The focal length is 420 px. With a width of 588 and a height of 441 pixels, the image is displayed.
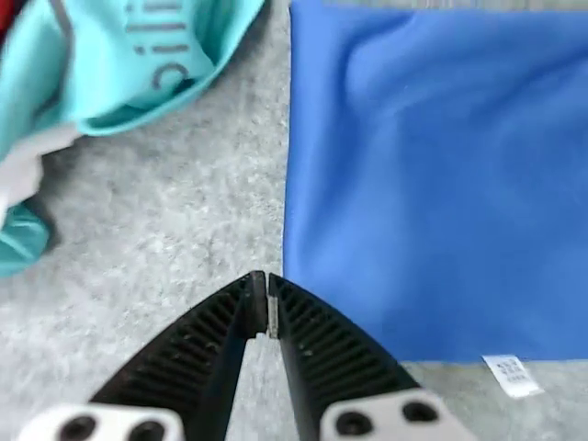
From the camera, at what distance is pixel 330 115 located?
18.4cm

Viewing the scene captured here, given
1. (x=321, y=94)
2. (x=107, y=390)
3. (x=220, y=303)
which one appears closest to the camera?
(x=107, y=390)

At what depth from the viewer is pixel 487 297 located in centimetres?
20.8

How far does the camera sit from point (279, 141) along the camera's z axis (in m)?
0.187

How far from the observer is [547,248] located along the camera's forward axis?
0.203 metres

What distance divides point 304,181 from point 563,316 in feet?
0.490

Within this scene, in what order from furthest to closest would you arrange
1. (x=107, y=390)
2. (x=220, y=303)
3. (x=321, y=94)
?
1. (x=321, y=94)
2. (x=220, y=303)
3. (x=107, y=390)

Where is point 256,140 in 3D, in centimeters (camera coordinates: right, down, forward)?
(-1.2, -3.3, 18.6)

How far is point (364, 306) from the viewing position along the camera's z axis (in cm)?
20.6

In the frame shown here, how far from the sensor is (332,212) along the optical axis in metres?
0.195

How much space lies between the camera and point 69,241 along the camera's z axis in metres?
0.194

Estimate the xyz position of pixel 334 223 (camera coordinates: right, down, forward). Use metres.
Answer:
(0.025, 0.004, 0.196)

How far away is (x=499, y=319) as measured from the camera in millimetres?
211

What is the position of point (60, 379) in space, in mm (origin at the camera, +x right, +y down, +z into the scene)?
(-111, 82, 208)

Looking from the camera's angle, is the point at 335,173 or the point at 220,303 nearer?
the point at 220,303

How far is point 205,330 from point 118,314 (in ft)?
0.398

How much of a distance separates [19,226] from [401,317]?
0.185 meters

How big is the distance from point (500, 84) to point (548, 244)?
0.268ft

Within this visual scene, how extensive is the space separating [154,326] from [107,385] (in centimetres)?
12.8

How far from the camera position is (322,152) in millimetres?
188

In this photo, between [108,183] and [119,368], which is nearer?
[119,368]

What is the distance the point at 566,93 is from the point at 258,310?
0.548 feet

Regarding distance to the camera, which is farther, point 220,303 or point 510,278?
point 510,278
